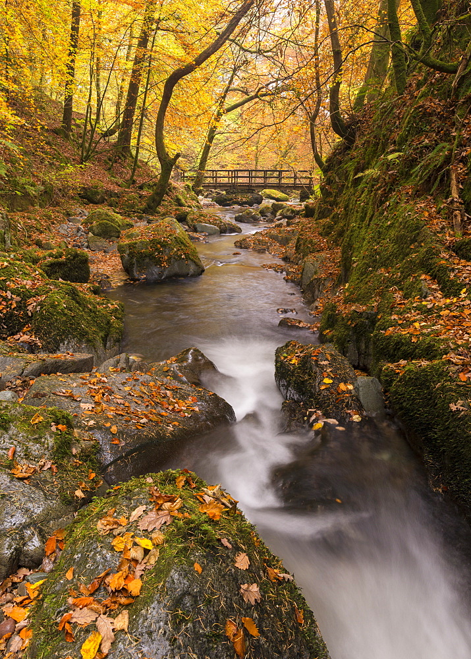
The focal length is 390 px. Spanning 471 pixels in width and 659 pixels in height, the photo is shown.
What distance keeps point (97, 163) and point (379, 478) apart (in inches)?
784

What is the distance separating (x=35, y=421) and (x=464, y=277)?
4.96 m

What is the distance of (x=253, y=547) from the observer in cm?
248

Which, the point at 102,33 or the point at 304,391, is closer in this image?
the point at 304,391

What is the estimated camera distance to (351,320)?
6.25m

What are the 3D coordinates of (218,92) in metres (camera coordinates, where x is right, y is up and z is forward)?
(-0.95, 13.15, 21.45)

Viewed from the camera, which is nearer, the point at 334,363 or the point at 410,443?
the point at 410,443

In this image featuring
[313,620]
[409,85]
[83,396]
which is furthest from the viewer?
[409,85]

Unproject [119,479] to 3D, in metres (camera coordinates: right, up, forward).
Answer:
(-1.07, -1.39, 3.58)

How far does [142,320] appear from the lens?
8.80 meters

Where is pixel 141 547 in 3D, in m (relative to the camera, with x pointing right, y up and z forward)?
(-0.53, -1.24, 2.21)

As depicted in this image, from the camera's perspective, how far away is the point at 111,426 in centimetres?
394

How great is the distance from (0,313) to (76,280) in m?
3.36

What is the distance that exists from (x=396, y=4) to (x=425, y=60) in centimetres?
172

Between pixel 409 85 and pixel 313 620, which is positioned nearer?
pixel 313 620

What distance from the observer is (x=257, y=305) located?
10.2m

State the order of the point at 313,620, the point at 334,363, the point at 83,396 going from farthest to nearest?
the point at 334,363 → the point at 83,396 → the point at 313,620

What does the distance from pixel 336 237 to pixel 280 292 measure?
2.16m

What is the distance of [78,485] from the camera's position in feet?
10.1

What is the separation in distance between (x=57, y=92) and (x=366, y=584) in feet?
73.6

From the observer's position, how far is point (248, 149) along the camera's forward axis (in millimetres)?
8969

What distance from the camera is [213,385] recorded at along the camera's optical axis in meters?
6.29

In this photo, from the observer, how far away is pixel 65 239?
12.1 meters
